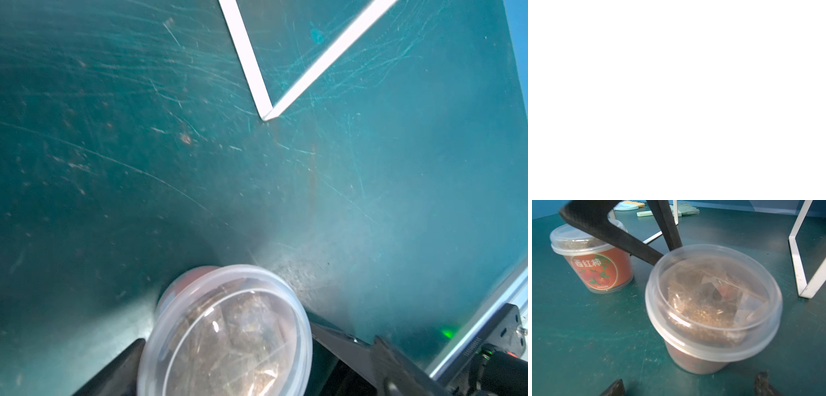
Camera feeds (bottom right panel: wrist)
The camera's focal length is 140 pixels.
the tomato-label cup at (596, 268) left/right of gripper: left
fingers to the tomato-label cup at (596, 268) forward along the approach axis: 10 centimetres
